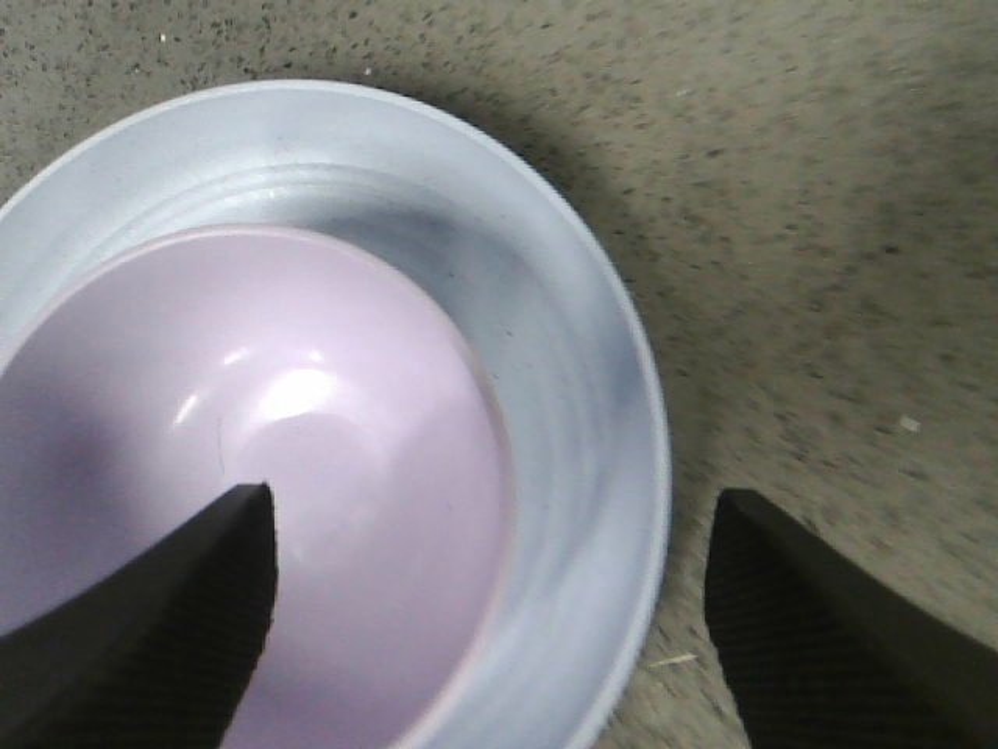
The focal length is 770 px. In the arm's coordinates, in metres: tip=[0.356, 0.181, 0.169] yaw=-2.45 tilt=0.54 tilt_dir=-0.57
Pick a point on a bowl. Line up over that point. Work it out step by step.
Bowl: at (312, 468)
Where the gripper would land: (554, 507)
Error right in the picture ≈ -0.067 m
Error up in the picture ≈ 0.009 m
Picture right, in the arm's axes = (cos(yaw), sin(yaw)) = (cos(-2.45), sin(-2.45)) = (-0.770, -0.638)
Picture up, in the arm's axes = (-sin(yaw), cos(yaw)) = (0.638, -0.770)
Move = error right × picture right + error up × picture up = -0.067 × (-0.770, -0.638) + 0.009 × (0.638, -0.770) = (0.057, 0.036) m
New position = tip + move = (0.356, 0.181) + (0.057, 0.036) = (0.413, 0.217) m
Distance to move = √(0.057² + 0.036²) = 0.067 m
Lined up already (within 0.02 m)? 0.067 ≥ 0.02, so no
